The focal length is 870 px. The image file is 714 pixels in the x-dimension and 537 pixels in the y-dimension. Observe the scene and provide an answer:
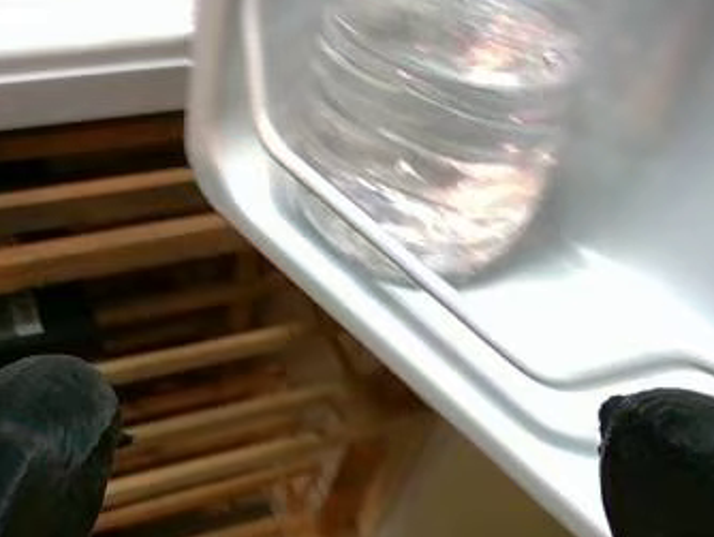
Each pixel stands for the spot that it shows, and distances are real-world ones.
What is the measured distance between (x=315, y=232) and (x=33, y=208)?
147 millimetres

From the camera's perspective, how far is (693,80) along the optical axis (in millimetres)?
208

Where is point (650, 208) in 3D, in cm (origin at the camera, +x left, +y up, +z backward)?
(-7.5, 1.5, -22.8)

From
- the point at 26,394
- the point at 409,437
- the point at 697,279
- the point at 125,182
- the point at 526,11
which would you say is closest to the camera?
the point at 26,394

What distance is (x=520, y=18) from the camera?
0.171 metres

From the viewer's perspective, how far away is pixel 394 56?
0.190 metres

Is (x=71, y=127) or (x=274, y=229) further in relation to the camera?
(x=71, y=127)

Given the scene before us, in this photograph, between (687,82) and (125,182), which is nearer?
(687,82)

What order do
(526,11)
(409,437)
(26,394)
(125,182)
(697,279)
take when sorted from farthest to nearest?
(409,437) > (125,182) > (697,279) > (526,11) > (26,394)

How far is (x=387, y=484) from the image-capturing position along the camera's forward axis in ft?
2.045

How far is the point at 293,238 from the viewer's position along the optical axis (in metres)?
0.228

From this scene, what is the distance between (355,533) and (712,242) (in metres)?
0.534

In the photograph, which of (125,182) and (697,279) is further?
(125,182)

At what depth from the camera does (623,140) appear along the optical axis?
21.4 centimetres

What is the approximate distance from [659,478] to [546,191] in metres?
0.132

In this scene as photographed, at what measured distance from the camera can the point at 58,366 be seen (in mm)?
89

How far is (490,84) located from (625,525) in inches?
4.35

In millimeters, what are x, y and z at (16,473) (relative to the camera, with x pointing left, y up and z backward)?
(27, -16, -66)

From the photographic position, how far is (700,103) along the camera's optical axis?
211 millimetres

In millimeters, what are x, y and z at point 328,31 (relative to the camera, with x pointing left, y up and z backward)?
(7, 53, -200)

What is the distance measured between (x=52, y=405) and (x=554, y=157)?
0.149m

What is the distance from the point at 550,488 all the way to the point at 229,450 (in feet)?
1.273

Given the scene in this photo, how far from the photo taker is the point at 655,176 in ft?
0.736
